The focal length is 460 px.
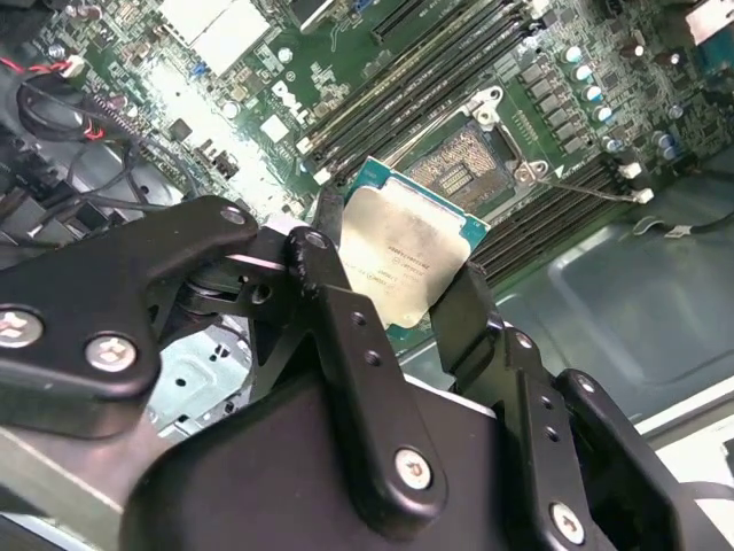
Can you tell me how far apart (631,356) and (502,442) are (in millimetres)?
180

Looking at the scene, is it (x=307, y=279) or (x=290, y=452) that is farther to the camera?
(x=307, y=279)

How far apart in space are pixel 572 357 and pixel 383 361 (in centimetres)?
20.9

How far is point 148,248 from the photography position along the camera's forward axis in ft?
0.265

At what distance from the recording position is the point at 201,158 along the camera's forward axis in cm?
28.7

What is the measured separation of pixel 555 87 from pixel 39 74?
0.304 meters

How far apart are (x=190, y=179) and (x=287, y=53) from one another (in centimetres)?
10.0

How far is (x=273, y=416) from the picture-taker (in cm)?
6.7

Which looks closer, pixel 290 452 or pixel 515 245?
pixel 290 452

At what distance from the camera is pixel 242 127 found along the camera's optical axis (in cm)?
27.9

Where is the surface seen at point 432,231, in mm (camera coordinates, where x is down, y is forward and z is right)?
(-13, 141, 21)

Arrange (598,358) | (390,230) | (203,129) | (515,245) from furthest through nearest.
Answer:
(515,245), (203,129), (598,358), (390,230)

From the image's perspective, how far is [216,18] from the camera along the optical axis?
24.5cm

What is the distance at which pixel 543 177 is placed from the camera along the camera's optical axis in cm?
29.5

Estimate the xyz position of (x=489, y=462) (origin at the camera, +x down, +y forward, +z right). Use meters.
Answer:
(0.034, 0.080, 0.022)

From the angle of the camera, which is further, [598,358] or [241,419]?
[598,358]

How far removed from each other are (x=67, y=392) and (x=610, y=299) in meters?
0.281

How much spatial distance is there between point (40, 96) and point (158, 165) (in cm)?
7.2

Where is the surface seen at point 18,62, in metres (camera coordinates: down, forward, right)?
(-0.122, 0.260, -0.200)

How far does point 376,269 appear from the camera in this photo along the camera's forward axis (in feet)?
0.481

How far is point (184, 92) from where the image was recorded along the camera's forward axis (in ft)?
0.882

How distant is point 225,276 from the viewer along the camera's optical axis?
101 mm

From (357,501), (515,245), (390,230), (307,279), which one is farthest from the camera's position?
(515,245)
